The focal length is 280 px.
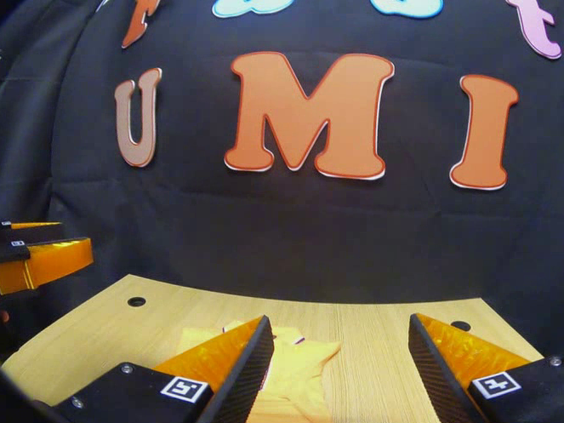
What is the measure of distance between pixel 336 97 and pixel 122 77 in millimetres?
603

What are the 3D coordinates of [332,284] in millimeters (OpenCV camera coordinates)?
(117, 204, 637)

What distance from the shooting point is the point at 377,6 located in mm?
430

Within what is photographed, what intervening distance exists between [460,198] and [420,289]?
0.281 metres

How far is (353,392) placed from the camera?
34.4 centimetres

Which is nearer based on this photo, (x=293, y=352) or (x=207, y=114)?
(x=293, y=352)

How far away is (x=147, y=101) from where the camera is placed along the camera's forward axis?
1.971 feet

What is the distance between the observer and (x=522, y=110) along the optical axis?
409 millimetres

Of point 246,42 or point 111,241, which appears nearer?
point 246,42

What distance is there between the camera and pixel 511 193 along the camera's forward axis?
0.471 metres

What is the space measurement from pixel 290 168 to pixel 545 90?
70.1 cm

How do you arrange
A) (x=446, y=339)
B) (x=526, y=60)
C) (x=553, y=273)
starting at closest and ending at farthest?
(x=446, y=339)
(x=526, y=60)
(x=553, y=273)

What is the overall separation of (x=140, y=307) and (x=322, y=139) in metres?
0.615

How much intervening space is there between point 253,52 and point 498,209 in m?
0.706

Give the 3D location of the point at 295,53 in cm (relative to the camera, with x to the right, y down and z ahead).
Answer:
(1.3, -38.7, 50.0)

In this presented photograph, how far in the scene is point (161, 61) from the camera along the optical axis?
57.6 cm

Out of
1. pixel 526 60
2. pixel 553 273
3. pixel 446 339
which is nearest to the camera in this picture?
pixel 446 339

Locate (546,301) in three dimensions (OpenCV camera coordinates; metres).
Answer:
(0.788, 0.337, 0.494)

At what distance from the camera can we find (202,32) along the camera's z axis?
1.759 feet

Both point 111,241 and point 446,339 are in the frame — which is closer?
point 446,339

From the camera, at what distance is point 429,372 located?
0.089 metres

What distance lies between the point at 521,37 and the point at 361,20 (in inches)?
17.50

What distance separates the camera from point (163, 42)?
0.561m
